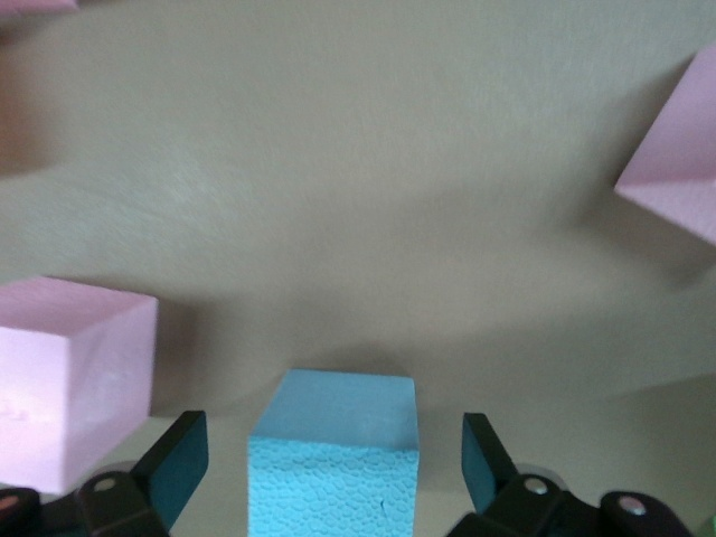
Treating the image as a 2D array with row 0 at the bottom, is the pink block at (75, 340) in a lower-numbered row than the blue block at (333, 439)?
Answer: no
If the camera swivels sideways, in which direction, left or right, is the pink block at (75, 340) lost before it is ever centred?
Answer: right
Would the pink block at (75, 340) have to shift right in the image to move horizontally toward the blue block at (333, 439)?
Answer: yes
